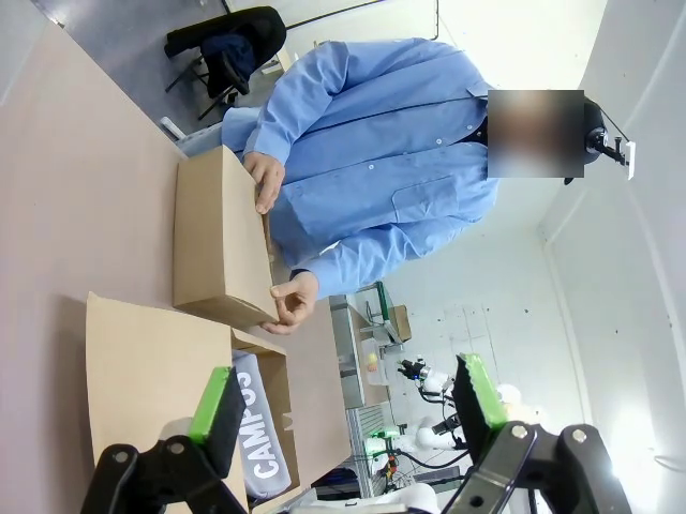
Relative to the camera, the surface at (657, 364) sits at a depth of 2.140 metres.
Relative to the camera, the surface at (482, 237) sits at a depth of 4.199 metres.
Relative to the camera, the surface at (175, 465) sits at a depth of 0.084 metres.
Relative to the camera, the surface at (524, 278) sits at a depth of 3.890 metres.
